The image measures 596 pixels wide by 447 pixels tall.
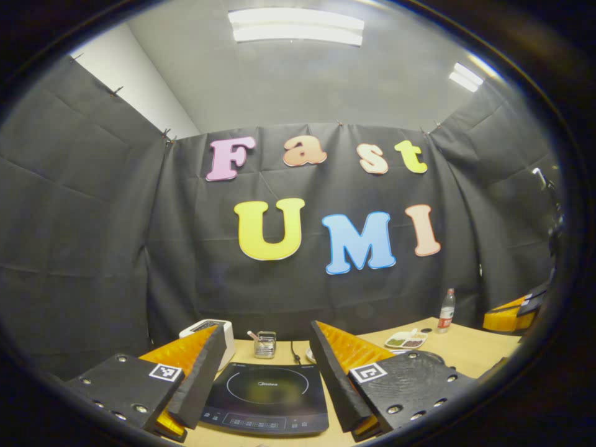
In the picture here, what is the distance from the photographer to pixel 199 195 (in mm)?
1014

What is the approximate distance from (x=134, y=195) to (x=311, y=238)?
1.01m

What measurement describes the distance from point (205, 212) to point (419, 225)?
3.980ft

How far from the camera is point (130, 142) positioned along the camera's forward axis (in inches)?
30.52

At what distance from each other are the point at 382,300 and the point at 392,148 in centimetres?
108.1

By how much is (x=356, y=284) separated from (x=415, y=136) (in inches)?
51.33

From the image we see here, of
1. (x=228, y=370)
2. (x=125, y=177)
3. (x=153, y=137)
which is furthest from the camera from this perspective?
(x=153, y=137)

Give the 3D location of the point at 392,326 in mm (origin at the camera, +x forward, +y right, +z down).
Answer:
(838, 529, 602)

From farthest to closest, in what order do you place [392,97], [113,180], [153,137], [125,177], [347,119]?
[347,119]
[392,97]
[153,137]
[125,177]
[113,180]

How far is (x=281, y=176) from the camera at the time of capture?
3.529ft

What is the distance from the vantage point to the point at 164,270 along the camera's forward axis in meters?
0.84

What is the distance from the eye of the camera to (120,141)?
68.7 cm

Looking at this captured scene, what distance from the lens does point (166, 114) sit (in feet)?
5.08

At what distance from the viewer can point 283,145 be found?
1.16 meters

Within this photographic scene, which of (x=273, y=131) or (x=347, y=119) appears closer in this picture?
(x=273, y=131)

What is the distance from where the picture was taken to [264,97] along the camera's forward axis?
2022 mm

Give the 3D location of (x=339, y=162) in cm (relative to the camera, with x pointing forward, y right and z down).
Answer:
(111.6, 25.4, -40.5)

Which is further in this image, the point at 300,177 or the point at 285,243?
the point at 300,177

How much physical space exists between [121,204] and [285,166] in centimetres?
94.8

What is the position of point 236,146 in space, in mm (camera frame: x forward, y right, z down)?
(1161, -381, -572)

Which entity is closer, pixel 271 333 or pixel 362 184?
pixel 271 333

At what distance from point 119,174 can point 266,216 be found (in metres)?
0.86

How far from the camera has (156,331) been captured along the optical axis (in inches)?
28.83
